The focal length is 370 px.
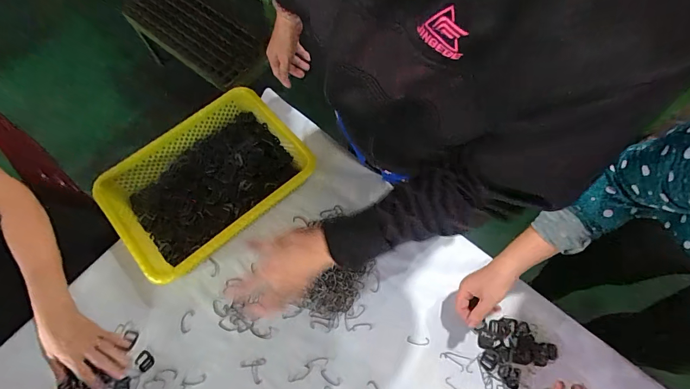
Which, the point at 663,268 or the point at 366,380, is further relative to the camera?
the point at 663,268

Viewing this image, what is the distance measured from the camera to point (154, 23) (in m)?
1.597

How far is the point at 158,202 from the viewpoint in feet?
2.453

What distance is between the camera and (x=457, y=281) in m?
0.687

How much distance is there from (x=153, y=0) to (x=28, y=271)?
4.937 feet

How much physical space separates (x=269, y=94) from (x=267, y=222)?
0.355 meters

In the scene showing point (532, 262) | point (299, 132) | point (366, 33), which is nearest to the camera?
point (366, 33)

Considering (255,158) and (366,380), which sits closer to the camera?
(366,380)

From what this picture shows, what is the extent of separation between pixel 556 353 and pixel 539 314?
2.69 inches

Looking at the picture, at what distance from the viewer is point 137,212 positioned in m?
0.743

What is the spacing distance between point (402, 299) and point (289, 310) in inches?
8.24

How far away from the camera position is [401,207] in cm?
41.9

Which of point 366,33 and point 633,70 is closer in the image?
point 633,70

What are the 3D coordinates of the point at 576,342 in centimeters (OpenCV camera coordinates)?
(41.6, 26.5, 66.1)

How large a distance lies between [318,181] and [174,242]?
30.6 cm

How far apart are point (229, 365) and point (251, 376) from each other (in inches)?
1.68

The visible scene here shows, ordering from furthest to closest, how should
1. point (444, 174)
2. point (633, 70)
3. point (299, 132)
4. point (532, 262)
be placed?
point (299, 132), point (532, 262), point (444, 174), point (633, 70)

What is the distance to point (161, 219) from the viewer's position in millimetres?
734

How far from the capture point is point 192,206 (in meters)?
0.728

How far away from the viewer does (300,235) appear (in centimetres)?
44.7

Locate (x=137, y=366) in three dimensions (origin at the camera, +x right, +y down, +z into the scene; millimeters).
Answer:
(-362, 300, 643)

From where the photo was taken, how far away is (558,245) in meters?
0.580

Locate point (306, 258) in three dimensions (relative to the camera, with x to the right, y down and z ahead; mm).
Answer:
(-46, 77, 439)
